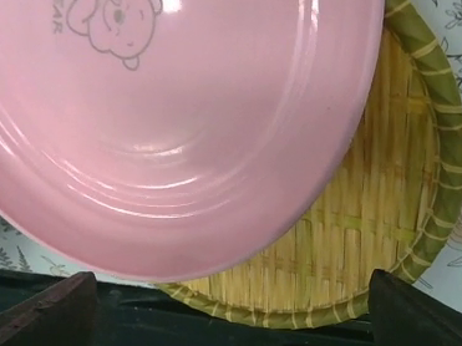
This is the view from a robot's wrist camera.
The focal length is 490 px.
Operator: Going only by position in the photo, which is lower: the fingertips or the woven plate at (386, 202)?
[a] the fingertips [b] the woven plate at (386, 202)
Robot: a
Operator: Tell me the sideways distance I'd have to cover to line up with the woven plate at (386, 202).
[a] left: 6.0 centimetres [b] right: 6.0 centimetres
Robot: b
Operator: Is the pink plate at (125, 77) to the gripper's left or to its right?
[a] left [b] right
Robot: a
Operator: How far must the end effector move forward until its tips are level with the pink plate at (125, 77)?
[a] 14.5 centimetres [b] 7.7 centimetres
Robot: b
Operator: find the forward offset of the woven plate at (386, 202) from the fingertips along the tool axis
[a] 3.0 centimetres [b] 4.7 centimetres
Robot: b
